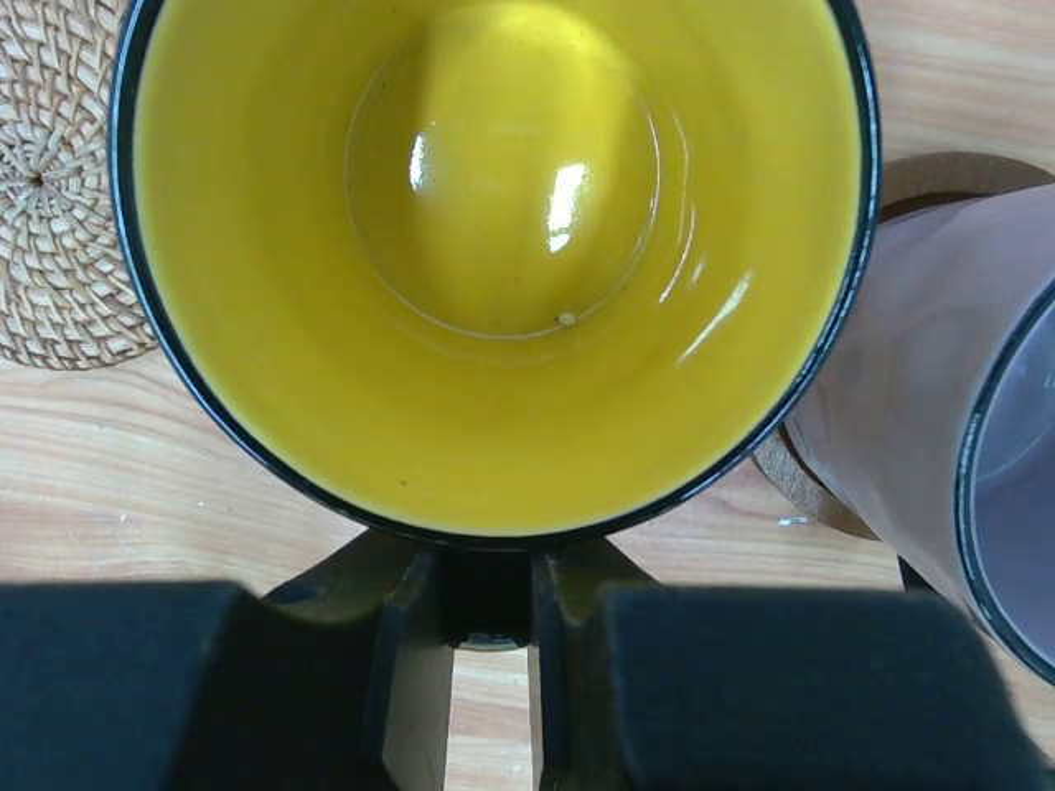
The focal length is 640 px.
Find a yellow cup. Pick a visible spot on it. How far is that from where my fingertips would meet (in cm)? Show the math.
Where the fingertips would meet: pixel (494, 475), depth ≈ 14.9 cm
Yellow cup: pixel (497, 267), depth ≈ 15.1 cm
Forward = object depth − fingertip depth = 15.1 − 14.9 = 0.2 cm
Right of the fingertips ≈ 0.0 cm
Down from the fingertips ≈ -4.8 cm
Straight-line distance = √(forward² + right² + down²) = √(0.2² + 0.0² + (-4.8)²) = 4.8 cm
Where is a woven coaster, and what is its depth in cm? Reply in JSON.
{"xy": [71, 313], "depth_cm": 18.0}
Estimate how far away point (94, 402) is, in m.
0.191
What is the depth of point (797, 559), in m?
0.201
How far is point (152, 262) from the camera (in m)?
0.080
